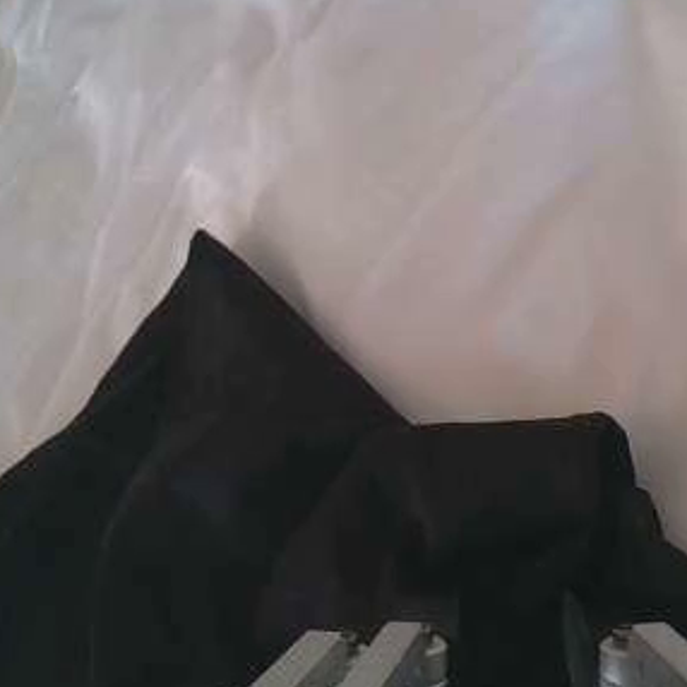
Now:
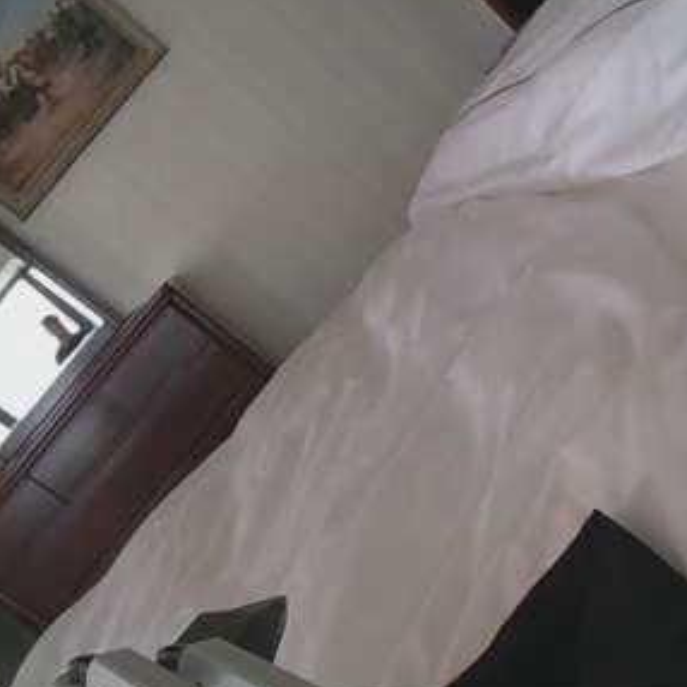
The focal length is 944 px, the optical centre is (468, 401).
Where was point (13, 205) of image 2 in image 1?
out of view
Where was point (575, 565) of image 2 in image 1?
[184, 302]
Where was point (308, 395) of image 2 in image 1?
out of view
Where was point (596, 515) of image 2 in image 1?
[206, 238]
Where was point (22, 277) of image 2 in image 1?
out of view
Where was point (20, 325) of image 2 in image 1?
out of view
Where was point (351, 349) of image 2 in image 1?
out of view
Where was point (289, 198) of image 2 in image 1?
out of view
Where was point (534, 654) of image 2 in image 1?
[134, 411]
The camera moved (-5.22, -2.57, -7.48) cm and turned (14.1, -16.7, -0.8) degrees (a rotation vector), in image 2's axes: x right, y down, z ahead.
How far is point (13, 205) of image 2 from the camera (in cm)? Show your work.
Match in image 1: out of view, so can't triangulate
Depth ≈ 317.6 cm
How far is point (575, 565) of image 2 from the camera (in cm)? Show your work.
Match in image 1: (184, 302)
Lens distortion: small
Without the rotation = (184, 302) rotated by (-14.1, 16.7, 0.8) degrees = (468, 535)
Shift in x = 468 − 575 = -107 px
Pixels from centre = 468 − 468 = 0 px
Depth = (focal length × move right − pixels from centre × move ahead) ÷ shift = (944 × (-5.22) − 0 × (-7.48)) ÷ (-107) = (-4927.68 − 0) ÷ (-107) = -4927.68 ÷ (-107) = 46.1 cm
